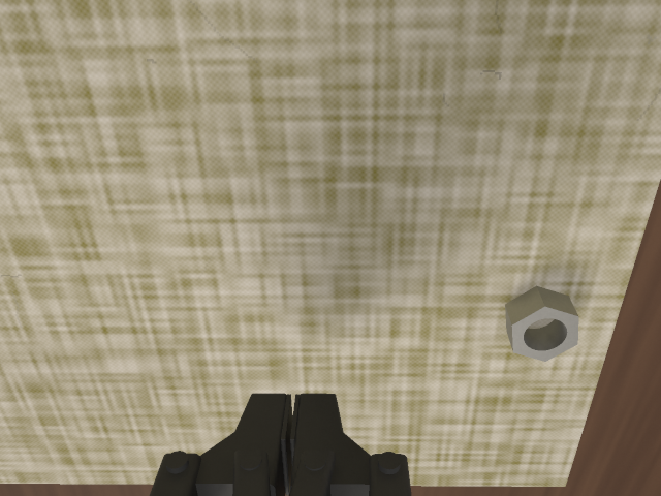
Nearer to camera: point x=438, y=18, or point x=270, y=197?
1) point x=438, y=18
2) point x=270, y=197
1
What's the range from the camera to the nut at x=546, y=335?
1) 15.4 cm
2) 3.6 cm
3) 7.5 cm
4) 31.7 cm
1
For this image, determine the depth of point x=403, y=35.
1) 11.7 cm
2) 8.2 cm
1
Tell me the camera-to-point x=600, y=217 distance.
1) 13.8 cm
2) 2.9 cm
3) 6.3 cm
1
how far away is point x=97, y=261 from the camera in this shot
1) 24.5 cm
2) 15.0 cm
2
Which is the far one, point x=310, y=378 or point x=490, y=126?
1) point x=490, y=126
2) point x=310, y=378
2
